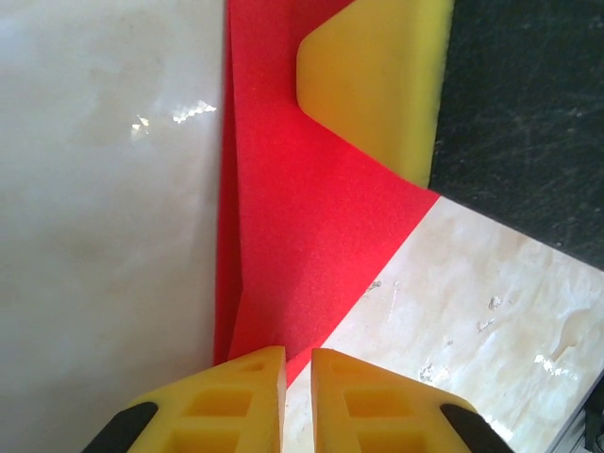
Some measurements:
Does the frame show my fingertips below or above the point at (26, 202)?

below

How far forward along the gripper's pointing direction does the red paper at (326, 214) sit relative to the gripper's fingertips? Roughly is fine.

around 2 cm

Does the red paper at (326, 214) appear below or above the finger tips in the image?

above

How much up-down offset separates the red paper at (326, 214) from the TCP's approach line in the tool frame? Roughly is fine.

up 3 cm

